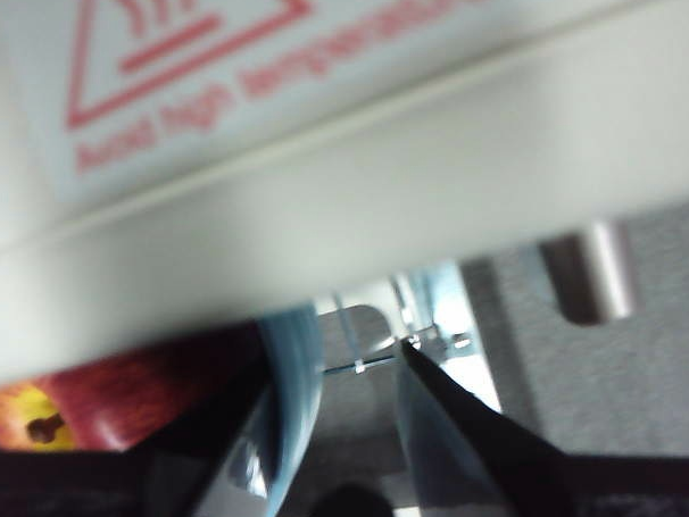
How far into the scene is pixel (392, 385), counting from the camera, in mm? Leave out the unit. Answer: 263
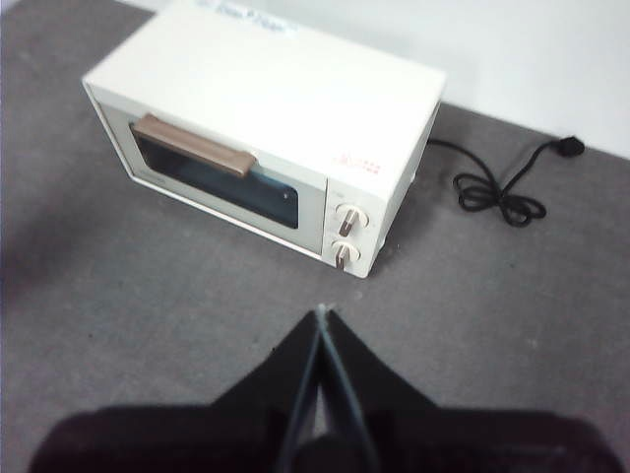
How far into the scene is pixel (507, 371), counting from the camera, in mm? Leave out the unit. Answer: 545
